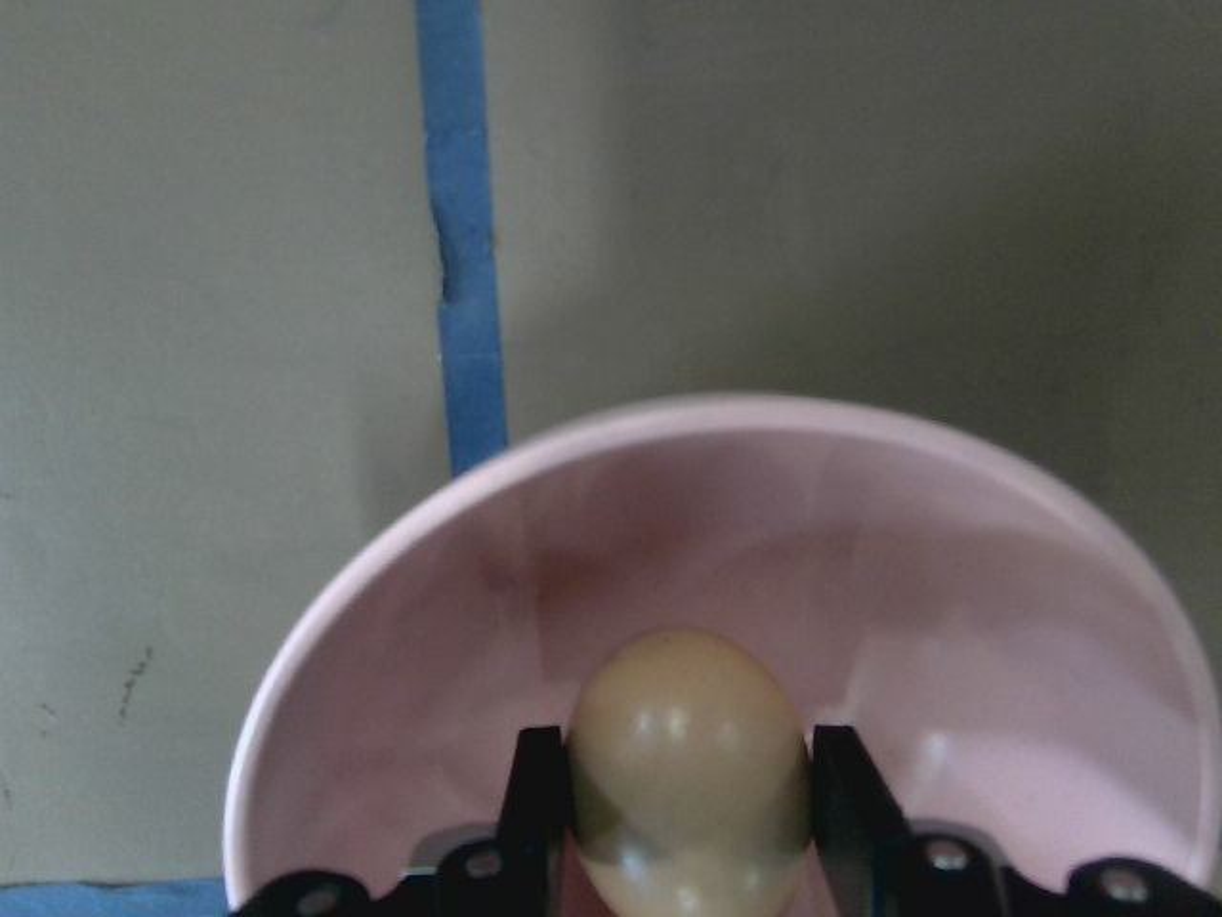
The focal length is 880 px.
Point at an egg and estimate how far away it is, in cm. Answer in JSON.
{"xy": [688, 755], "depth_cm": 13.8}
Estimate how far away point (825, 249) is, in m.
0.15
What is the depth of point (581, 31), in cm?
13.8
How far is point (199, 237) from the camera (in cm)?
14.5
